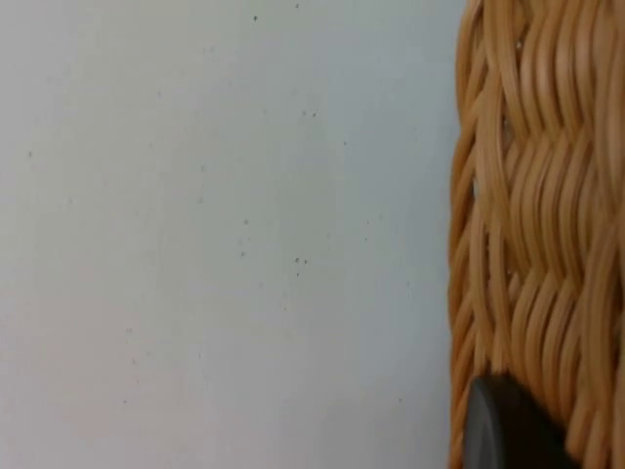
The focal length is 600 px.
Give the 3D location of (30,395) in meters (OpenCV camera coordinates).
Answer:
(-0.087, 0.045, 0.183)

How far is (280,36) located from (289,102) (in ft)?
0.08

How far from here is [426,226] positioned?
0.833ft

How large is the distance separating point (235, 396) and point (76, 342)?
0.191 feet

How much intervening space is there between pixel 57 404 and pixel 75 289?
0.04 metres

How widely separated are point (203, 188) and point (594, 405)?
0.14 metres

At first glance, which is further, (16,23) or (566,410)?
(16,23)

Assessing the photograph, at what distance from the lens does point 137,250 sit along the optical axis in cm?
19.8

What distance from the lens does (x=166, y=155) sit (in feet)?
0.66

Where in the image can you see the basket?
(536, 245)

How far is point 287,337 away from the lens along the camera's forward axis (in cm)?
22.5

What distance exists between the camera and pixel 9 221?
180 mm

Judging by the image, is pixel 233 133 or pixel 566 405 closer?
pixel 566 405

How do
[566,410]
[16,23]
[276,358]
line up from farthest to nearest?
[276,358] → [16,23] → [566,410]

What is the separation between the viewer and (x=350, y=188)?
9.25 inches

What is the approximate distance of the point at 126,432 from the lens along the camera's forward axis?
0.20m

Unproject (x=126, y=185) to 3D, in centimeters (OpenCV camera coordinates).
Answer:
(-6.2, -2.0, 19.6)

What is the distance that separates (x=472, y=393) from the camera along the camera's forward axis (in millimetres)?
116
